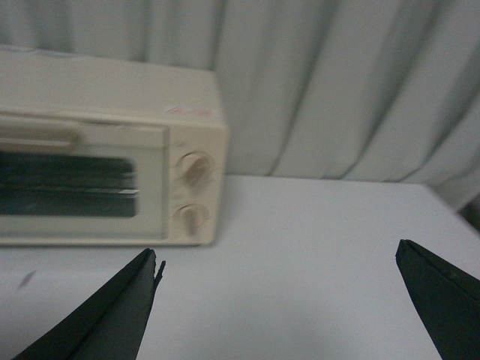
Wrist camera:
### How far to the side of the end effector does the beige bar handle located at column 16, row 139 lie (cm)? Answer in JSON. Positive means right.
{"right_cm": -20.6}

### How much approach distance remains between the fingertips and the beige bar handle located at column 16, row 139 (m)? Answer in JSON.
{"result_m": 0.169}

